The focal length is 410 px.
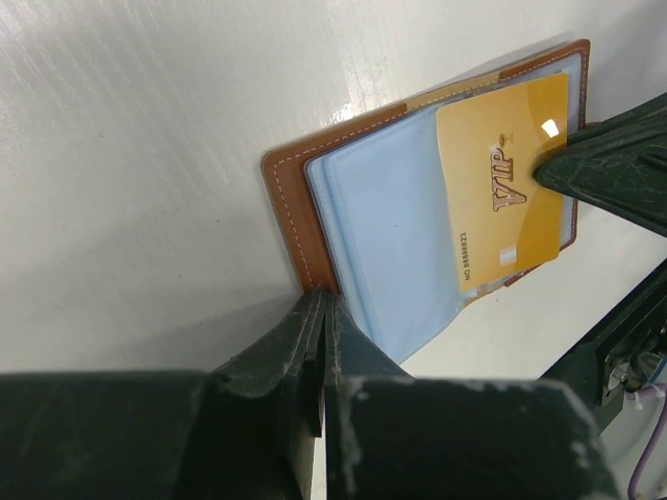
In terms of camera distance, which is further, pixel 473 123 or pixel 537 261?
pixel 537 261

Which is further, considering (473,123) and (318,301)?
(473,123)

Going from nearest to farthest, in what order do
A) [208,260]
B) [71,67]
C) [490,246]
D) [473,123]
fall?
1. [71,67]
2. [208,260]
3. [473,123]
4. [490,246]

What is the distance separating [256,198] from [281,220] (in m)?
0.011

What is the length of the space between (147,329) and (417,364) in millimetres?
126

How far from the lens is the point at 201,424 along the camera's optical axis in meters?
0.034

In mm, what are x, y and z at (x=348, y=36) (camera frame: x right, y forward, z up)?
(4, 126, 67)

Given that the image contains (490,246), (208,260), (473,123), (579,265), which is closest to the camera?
(208,260)

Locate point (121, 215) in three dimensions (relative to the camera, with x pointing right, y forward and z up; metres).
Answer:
(-0.058, 0.111, 0.011)

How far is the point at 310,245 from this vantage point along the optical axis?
0.142 metres

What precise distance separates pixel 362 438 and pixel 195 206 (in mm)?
102

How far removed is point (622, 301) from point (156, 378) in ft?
1.206

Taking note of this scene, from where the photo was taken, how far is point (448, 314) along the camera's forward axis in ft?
0.605

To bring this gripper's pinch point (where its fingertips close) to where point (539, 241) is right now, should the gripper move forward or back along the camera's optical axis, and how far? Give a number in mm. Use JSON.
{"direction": "forward", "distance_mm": 39}

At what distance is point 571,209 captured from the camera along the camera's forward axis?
20.5cm

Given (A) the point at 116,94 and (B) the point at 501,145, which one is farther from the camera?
(B) the point at 501,145

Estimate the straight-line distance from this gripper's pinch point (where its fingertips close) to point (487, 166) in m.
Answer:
0.083

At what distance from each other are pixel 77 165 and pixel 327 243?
77 millimetres

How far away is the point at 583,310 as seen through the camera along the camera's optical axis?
0.280 metres

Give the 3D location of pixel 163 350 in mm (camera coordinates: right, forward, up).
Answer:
(-55, 131, -31)

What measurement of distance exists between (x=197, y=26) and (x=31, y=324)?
0.090 metres

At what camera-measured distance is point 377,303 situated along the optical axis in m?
0.160

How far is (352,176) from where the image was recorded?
135 millimetres

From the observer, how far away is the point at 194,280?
128 millimetres

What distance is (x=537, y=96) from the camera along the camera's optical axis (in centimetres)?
15.9

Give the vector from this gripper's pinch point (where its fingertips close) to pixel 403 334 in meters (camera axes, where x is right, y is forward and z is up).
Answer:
(0.033, 0.023, -0.018)

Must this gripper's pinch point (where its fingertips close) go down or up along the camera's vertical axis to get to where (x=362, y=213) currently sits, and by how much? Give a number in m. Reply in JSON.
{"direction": "up", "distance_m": 0.030}
